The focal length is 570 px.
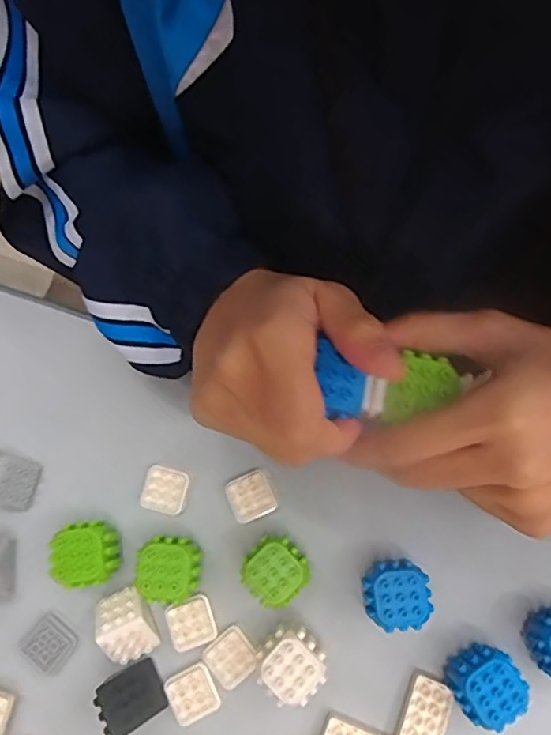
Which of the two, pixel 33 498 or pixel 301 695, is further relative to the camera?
pixel 33 498

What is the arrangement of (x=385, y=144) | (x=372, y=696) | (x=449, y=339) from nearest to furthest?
(x=385, y=144) → (x=449, y=339) → (x=372, y=696)

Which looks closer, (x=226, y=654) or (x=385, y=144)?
(x=385, y=144)

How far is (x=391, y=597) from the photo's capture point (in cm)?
32.5

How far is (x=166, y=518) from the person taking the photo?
36.9 centimetres

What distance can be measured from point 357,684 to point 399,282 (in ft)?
0.809

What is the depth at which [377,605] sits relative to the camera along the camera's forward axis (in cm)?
32.7

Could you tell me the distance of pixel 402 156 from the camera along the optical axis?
23.0 centimetres

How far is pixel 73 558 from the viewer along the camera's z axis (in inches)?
13.10

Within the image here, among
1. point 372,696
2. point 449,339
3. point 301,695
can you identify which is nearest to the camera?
point 449,339

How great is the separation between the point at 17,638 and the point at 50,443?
0.121 meters

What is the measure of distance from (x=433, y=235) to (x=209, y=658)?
0.902ft

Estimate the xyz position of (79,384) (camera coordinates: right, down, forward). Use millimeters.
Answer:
(-133, 11, 389)

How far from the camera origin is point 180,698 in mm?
340

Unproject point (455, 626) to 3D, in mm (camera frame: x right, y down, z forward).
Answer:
(111, 159, 353)

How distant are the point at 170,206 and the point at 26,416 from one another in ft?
0.609

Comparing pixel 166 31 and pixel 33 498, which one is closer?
pixel 166 31

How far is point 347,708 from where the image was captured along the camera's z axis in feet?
1.130

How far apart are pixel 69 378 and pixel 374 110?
0.267 m

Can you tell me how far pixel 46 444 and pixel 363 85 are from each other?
294 mm

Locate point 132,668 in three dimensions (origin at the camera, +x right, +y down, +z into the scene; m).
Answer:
(-0.085, 0.178, 0.341)

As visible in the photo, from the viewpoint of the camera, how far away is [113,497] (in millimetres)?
374

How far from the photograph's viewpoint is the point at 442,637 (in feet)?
1.155
